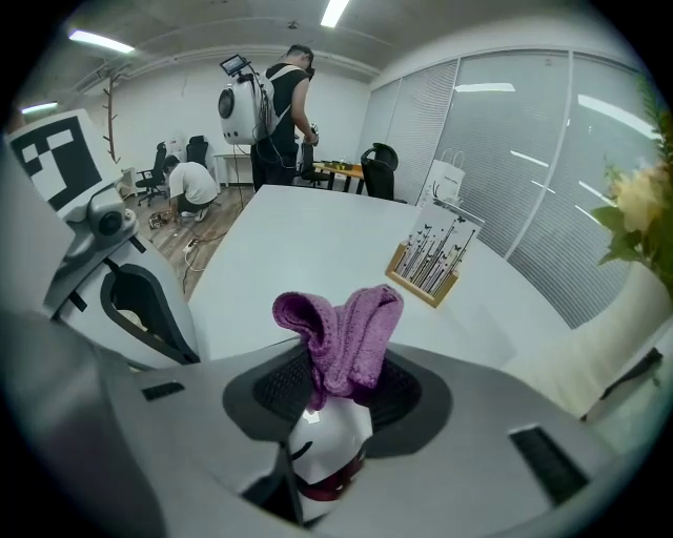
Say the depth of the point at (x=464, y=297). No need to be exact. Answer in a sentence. In camera coordinates, the point at (x=464, y=297) has a depth of 26 cm.
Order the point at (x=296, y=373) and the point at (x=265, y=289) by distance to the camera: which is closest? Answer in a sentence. Of the point at (x=296, y=373) and the point at (x=265, y=289), the lower depth value goes to the point at (x=296, y=373).
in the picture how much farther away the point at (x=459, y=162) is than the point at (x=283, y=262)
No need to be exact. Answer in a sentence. The point at (x=459, y=162) sits deeper in the scene than the point at (x=283, y=262), by 83 cm.
